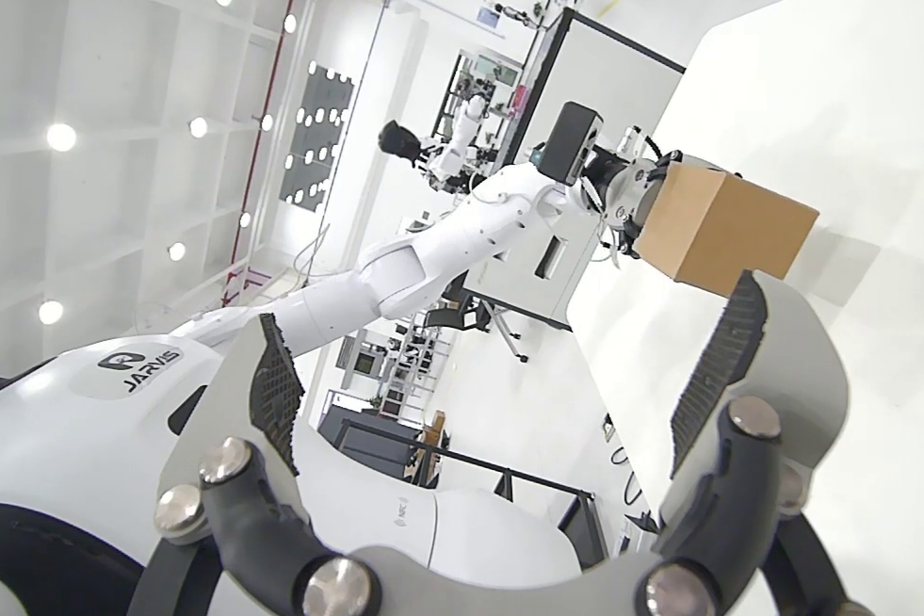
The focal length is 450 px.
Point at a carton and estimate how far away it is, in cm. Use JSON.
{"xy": [723, 229], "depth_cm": 31.1}
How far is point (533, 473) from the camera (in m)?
2.525
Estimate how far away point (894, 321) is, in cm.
30.0
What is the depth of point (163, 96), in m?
4.218
